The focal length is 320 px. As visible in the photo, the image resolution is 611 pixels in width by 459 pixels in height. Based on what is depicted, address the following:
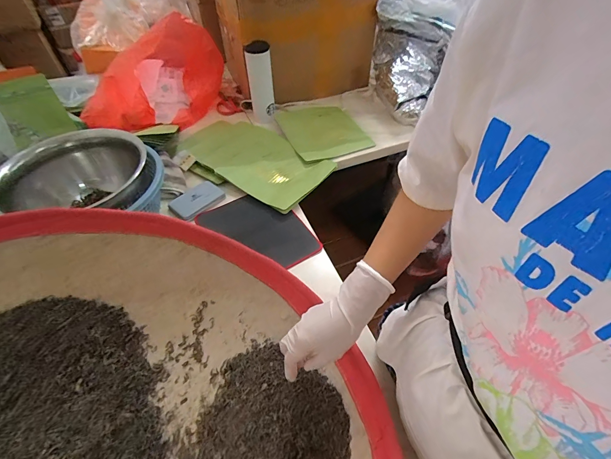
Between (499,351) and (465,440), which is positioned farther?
(465,440)

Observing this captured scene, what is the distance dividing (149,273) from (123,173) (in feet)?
1.032

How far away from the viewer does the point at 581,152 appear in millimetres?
163

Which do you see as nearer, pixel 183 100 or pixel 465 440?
pixel 465 440

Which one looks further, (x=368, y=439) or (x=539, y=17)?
(x=368, y=439)

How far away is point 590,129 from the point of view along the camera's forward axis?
6.27 inches

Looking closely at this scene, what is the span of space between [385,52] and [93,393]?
46.92 inches

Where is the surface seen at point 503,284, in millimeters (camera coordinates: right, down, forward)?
(128, 36, 206)

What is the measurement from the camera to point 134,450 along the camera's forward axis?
44.1 cm

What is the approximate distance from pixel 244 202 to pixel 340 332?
0.467m

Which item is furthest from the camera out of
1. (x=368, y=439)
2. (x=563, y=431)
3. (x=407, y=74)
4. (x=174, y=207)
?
(x=407, y=74)

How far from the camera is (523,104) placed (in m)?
0.185

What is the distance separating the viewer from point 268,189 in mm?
800

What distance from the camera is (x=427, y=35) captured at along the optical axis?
0.985 meters

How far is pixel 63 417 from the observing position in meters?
0.443

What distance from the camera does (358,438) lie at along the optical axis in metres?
0.423

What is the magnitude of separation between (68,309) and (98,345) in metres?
0.084

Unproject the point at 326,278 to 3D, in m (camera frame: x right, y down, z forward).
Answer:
(0.042, 0.095, 0.626)

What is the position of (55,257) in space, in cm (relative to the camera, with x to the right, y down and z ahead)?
(-43.1, 4.9, 55.7)

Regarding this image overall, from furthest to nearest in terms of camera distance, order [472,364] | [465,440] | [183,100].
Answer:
[183,100] > [465,440] > [472,364]

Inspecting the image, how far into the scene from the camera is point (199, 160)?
853 mm

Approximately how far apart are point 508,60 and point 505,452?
0.311 metres

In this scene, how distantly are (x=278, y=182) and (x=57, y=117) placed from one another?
23.80 inches
